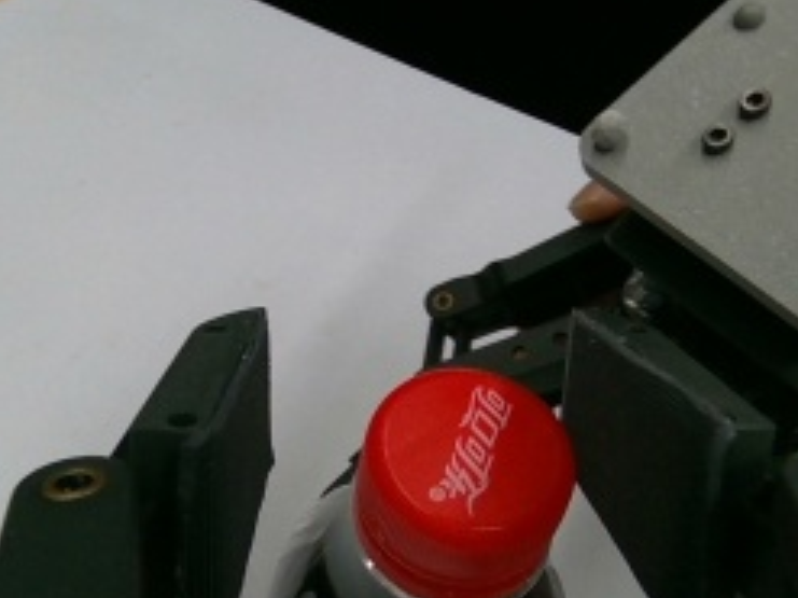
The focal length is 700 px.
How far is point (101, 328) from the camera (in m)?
0.320
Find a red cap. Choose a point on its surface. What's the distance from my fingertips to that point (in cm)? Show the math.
Where the fingertips would meet: at (431, 405), depth ~ 11.4 cm
Red cap: at (463, 467), depth ~ 10.6 cm
Forward = object depth - fingertip depth = 10.6 - 11.4 = -0.8 cm
Right of the fingertips ~ 0.4 cm
Down from the fingertips ~ 0.9 cm
Total distance = sqrt(forward**2 + right**2 + down**2) = sqrt((-0.8)**2 + 0.4**2 + 0.9**2) = 1.3 cm
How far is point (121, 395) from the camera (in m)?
0.302
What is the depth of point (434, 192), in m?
0.423
